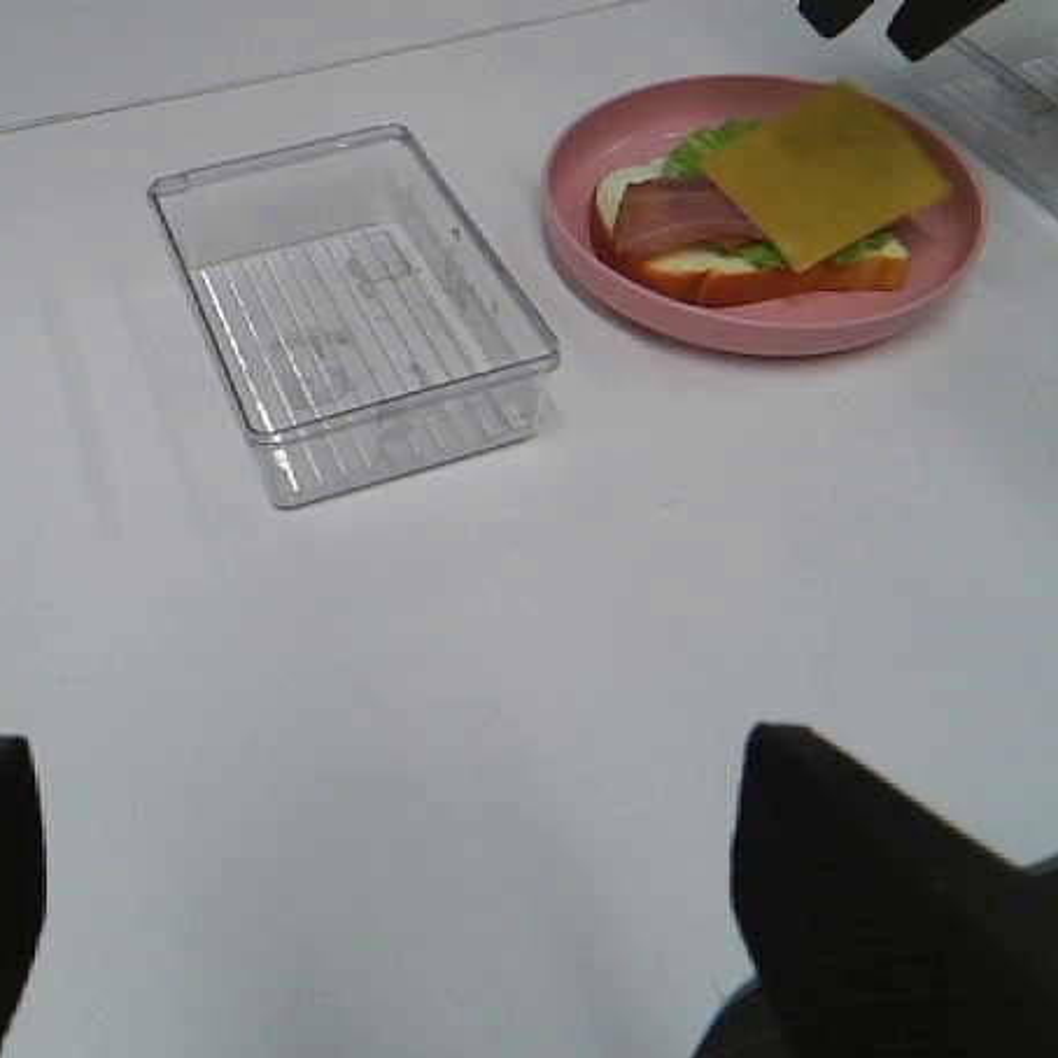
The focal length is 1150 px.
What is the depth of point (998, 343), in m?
0.530
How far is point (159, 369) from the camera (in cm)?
53.6
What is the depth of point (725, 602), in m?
0.439
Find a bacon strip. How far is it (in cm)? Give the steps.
Position in the image: (665, 215)
Opposite edges: (613, 223), (733, 205)
Apparent span = √((733 - 613)² + (223 - 205)²) = 121 px
Real span ≈ 5.7 cm
Depth = focal length × real span / apparent span = 1150 × 5.7 / 121 = 54.2 cm
